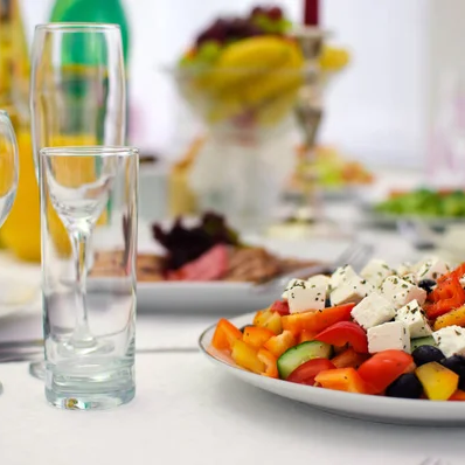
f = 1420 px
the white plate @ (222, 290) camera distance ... 37.5 in.
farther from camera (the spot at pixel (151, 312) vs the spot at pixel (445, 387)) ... The spot at pixel (151, 312).
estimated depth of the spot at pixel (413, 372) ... 27.9 in.
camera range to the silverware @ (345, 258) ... 42.4 in.
